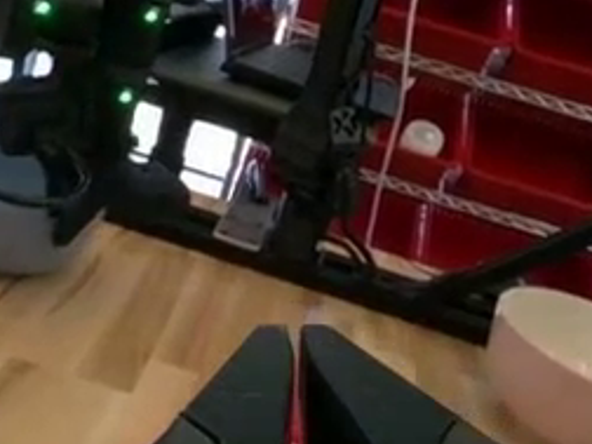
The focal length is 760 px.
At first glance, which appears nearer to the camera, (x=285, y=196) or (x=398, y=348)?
(x=398, y=348)

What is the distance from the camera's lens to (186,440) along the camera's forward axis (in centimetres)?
6.9

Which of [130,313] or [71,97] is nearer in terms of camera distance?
[71,97]

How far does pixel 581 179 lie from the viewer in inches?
90.66

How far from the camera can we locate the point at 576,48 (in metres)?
2.24

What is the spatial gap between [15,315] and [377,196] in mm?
1750

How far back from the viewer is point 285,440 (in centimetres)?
7.1

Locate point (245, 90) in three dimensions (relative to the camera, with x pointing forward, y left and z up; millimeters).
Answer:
(1093, 75, 188)

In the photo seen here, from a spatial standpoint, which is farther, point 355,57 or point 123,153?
point 355,57

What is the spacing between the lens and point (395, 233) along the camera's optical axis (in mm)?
2342

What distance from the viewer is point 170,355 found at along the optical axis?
0.58 metres

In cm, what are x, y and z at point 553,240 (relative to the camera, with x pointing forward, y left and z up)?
(76.8, -24.7, -1.9)

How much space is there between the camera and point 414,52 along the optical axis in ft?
7.05

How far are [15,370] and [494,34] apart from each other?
1.89 metres

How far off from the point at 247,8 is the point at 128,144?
77.3 centimetres

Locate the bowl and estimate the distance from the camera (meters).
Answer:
[3,210], 0.565 meters

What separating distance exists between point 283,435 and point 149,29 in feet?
1.51

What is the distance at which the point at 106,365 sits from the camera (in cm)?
53.7
